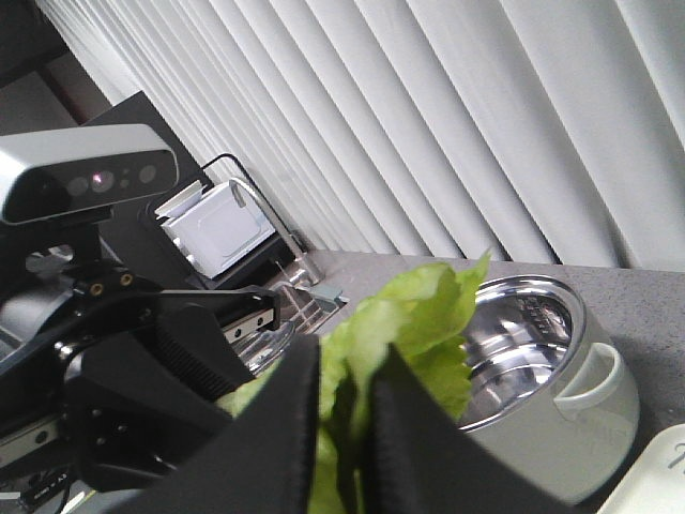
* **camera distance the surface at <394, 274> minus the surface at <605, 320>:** 0.57 m
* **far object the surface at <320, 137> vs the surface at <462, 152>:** the surface at <320, 137>
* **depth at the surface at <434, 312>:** 0.11 m
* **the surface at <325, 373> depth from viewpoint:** 0.11 m
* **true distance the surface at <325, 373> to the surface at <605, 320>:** 0.68 m
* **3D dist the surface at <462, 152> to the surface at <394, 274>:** 0.45 m
